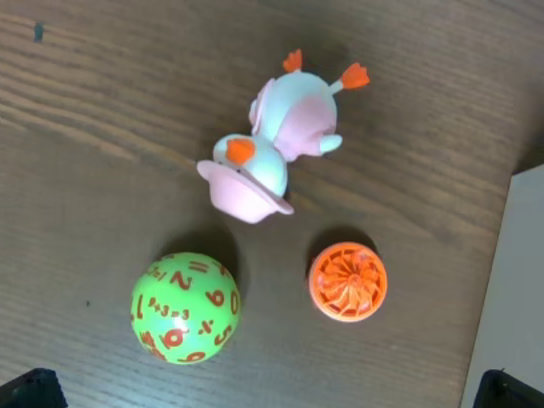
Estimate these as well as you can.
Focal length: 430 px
What's the distance from my viewpoint to the green numbered ball (centimeters)? Roughly is fine. Use a full sentence. -> The green numbered ball appears at a camera distance of 23 cm.
How wide must the gripper open to fit around the green numbered ball (centimeters)? Roughly is fine. Use a full sentence. -> To fit around the green numbered ball, the fingers should spread 6 cm.
If I'm looking through this camera, how far away is the pink duck toy (centimeters)? Roughly is fine. Use a full sentence. -> The pink duck toy appears at a camera distance of 27 cm.
Estimate how far the pink duck toy near (294, 107) lies from the green numbered ball near (184, 306) in the physical scene. Measure in centimeters. Roughly is fine. Use a full sentence. -> The distance of the green numbered ball near (184, 306) from the pink duck toy near (294, 107) is about 14 cm.
